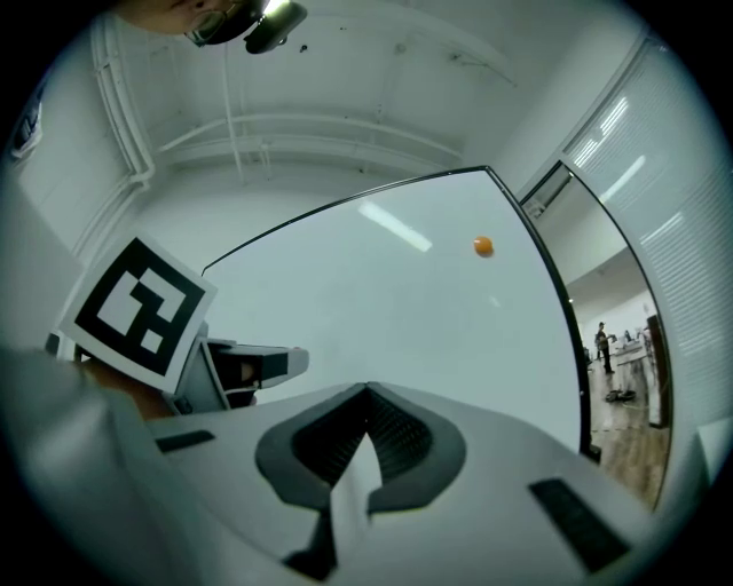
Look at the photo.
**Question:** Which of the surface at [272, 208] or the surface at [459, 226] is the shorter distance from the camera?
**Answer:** surface at [459, 226]

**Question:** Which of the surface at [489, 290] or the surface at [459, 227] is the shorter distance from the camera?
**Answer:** surface at [489, 290]

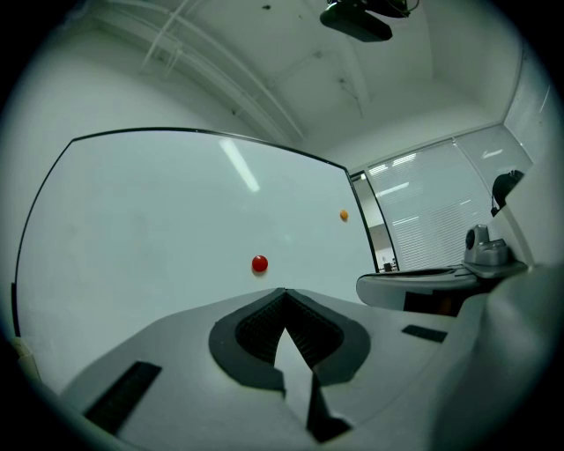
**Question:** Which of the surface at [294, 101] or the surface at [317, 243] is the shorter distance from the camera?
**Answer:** surface at [317, 243]

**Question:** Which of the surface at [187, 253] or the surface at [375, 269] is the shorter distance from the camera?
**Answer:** surface at [187, 253]

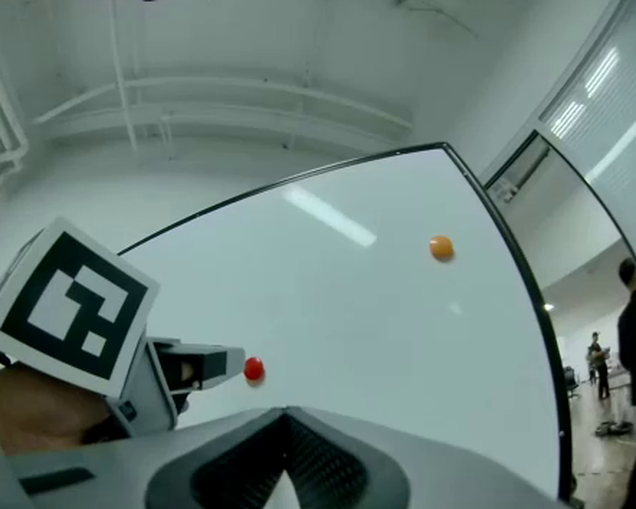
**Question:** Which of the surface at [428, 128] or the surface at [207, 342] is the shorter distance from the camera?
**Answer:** surface at [207, 342]

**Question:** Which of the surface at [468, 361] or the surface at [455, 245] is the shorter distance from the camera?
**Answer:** surface at [468, 361]

